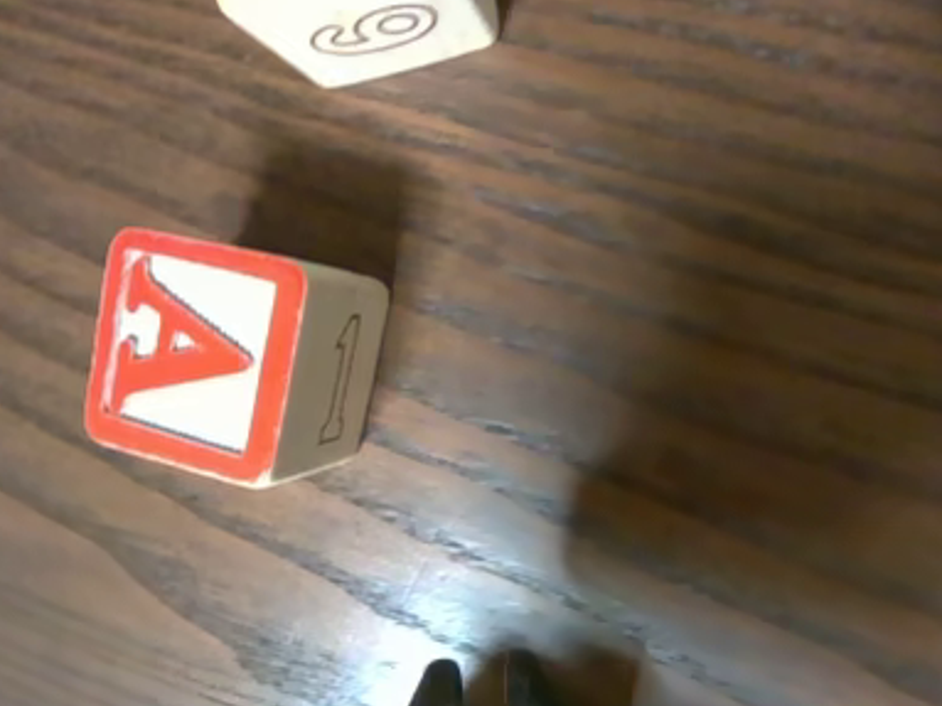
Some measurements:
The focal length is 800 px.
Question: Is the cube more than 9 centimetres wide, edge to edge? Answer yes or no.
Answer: no

